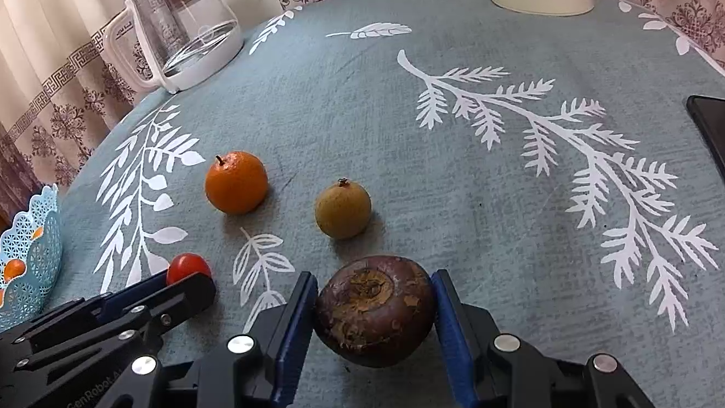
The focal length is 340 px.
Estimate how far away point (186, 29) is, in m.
0.424
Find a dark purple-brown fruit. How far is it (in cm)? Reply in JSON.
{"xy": [375, 310], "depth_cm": 10.0}
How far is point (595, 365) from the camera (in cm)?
6.1
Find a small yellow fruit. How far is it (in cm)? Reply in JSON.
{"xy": [344, 204], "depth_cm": 15.6}
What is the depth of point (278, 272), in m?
0.164
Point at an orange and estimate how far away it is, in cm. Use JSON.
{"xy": [234, 186], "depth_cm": 18.8}
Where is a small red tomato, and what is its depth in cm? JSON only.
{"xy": [186, 263], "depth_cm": 15.8}
